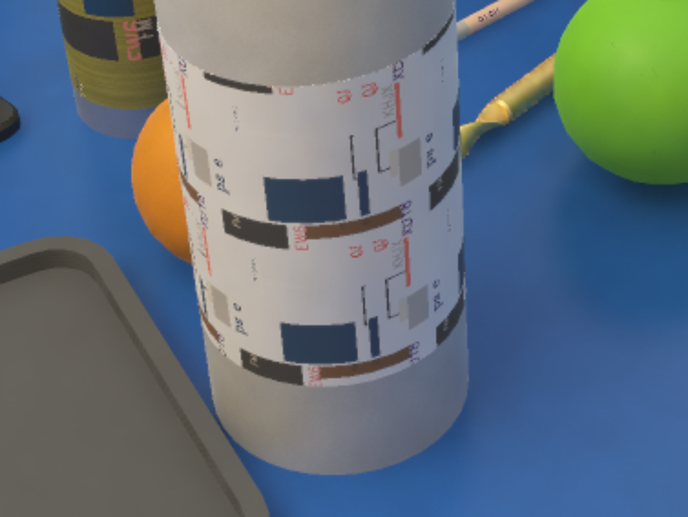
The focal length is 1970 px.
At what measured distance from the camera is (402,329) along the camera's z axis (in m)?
0.615

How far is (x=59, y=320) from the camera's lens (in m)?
0.709

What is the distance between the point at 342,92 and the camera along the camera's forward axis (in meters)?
0.550

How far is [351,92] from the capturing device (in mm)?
551

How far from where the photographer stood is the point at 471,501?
0.635 metres

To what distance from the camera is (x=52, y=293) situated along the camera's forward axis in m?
0.721
